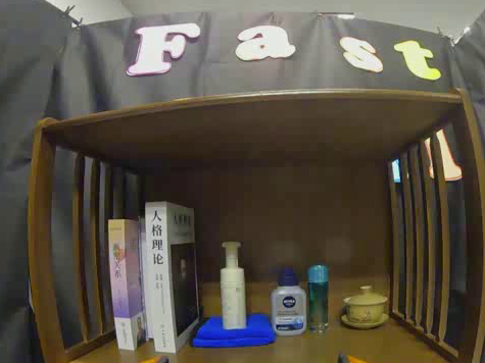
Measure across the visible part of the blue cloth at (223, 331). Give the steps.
Physical size ≈ 12.2 cm
Opposite edges: (196, 333), (272, 328)
Apparent size = sqrt((272 - 196)^2 + (333 - 328)^2) = 76 px
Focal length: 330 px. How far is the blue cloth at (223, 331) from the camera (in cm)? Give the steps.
Distance from the camera = focal length * physical size / apparent size = 330 * 12.2 / 76 = 53.0 cm
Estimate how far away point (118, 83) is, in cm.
102.2
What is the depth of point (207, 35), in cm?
110.0
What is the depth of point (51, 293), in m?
0.373
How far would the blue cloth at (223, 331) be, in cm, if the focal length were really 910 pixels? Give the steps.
Distance from the camera = focal length * physical size / apparent size = 910 * 12.2 / 76 = 146.1 cm
